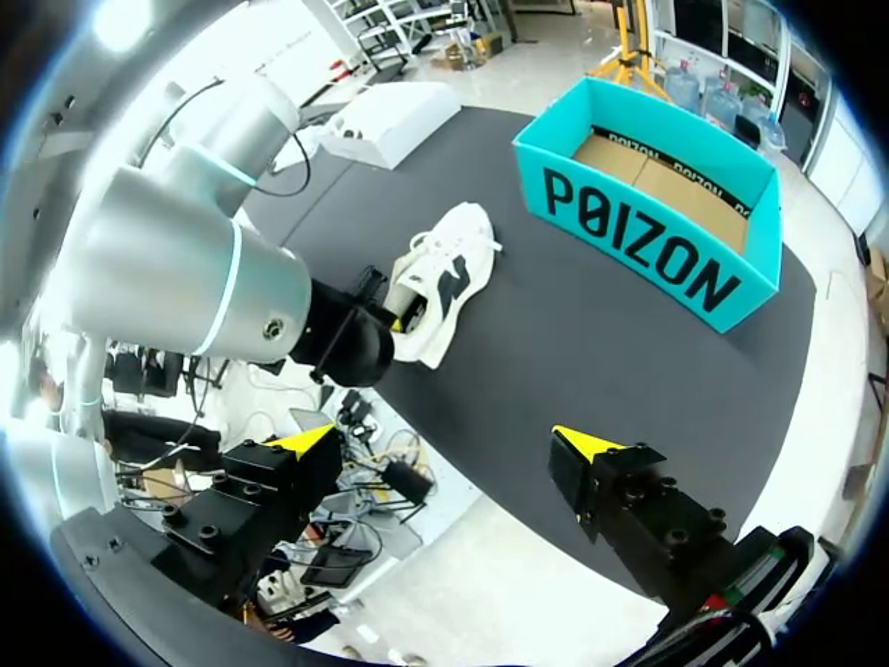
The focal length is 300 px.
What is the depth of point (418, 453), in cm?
107.7
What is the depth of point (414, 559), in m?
1.000
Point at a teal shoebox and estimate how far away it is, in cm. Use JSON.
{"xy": [625, 170], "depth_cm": 43.3}
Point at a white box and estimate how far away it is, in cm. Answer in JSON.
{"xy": [384, 117], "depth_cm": 74.9}
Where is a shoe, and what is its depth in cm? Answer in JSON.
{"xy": [446, 270], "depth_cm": 40.9}
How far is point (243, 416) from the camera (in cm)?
166.0
